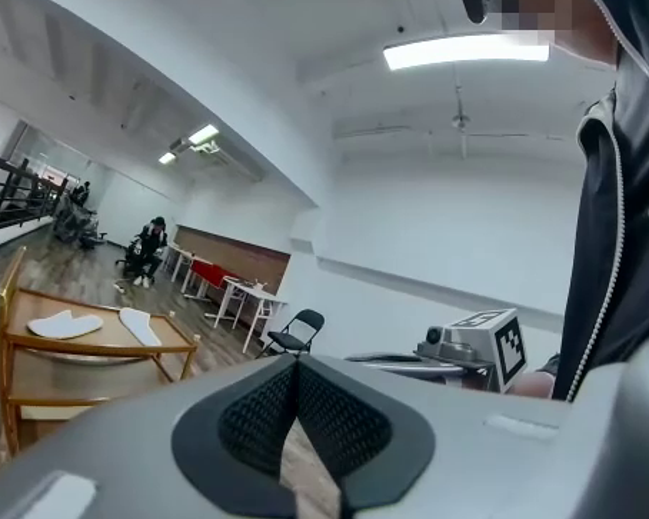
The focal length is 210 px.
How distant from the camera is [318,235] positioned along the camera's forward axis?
9.378 ft

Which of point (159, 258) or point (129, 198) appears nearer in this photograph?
point (159, 258)

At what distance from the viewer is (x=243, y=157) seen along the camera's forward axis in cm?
395.3

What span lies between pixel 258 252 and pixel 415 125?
3.064 meters

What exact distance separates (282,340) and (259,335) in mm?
953

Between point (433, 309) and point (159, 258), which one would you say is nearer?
point (433, 309)

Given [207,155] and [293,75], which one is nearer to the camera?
[293,75]

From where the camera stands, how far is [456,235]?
2.180 m

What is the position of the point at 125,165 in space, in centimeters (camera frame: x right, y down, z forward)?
(-506.1, -244.5, 382.8)

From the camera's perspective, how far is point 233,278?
3203 millimetres

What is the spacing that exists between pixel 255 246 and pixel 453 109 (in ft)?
11.703

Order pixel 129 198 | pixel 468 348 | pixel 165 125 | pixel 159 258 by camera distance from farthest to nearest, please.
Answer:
pixel 129 198, pixel 165 125, pixel 159 258, pixel 468 348

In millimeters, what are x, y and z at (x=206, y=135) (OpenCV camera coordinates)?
(-1955, -2136, 2979)

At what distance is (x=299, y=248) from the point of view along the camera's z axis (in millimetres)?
3061

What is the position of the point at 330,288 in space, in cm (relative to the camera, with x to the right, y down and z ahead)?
(8.6, 36.6, 275.5)

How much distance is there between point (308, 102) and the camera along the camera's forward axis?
2.312 m

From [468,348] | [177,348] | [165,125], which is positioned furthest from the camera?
[165,125]

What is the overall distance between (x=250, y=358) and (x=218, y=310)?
1624 millimetres

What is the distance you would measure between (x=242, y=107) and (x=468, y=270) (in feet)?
8.985

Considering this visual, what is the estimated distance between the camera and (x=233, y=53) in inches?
55.86

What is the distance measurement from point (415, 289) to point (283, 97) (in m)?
2.590

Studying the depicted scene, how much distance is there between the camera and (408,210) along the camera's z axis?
2495 millimetres

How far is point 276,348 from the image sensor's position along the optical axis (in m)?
2.686
